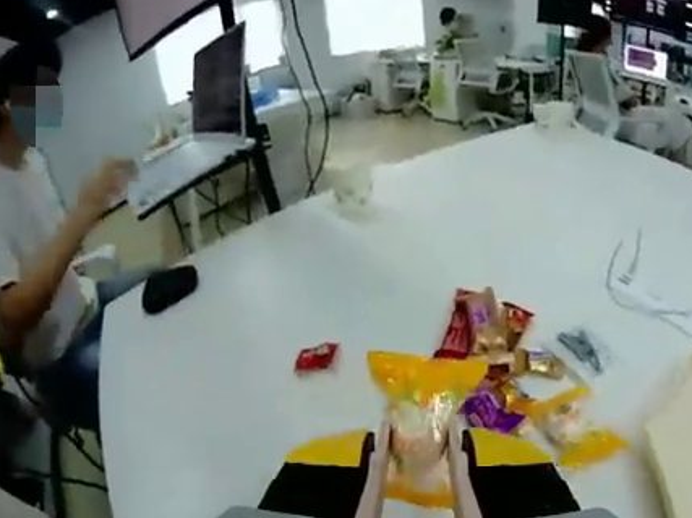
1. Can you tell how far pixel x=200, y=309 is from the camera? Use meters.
0.422 meters.
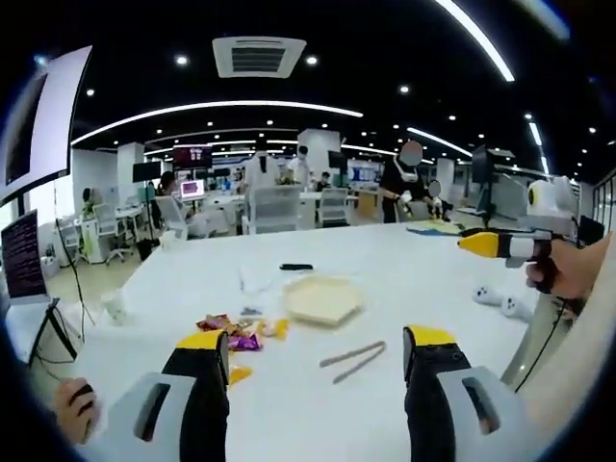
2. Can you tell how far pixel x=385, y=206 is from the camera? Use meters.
1.629 meters.
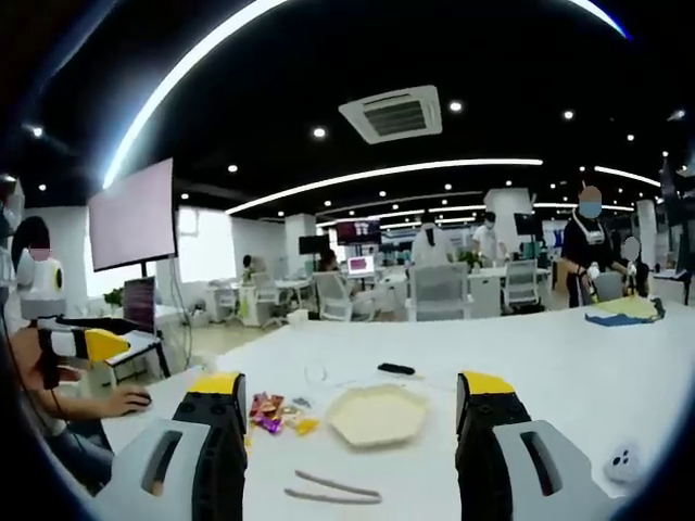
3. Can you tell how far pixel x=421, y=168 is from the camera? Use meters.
3.831 meters.
